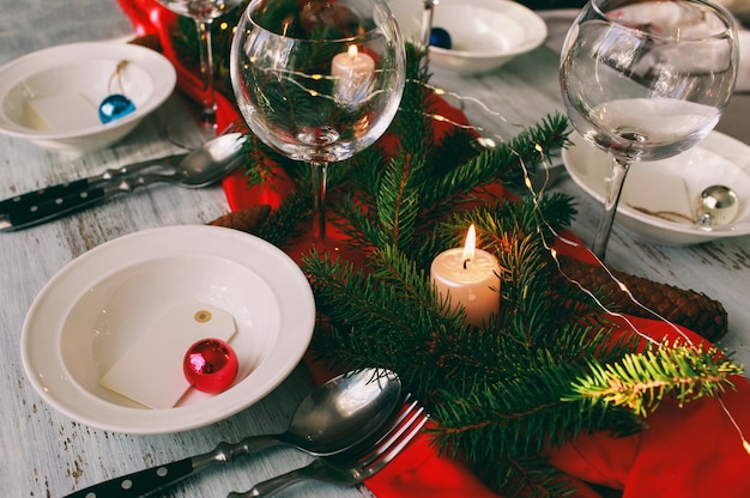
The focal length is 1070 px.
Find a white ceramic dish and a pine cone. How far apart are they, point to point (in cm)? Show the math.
White ceramic dish: at (139, 298), depth ≈ 82.1 cm
Pine cone: at (654, 298), depth ≈ 80.9 cm
Offset across the image ≈ 39.0 cm
Depth offset = 82.1 − 80.9 = 1.2 cm
Distance = √(offset across the image² + depth offset²) = √(39.0² + 1.2²) = 39.0 cm
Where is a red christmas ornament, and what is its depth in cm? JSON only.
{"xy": [210, 365], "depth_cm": 74.5}
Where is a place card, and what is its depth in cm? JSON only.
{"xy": [165, 353], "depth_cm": 78.2}
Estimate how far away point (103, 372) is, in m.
0.77
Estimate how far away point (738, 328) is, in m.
0.85
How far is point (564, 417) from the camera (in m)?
0.68
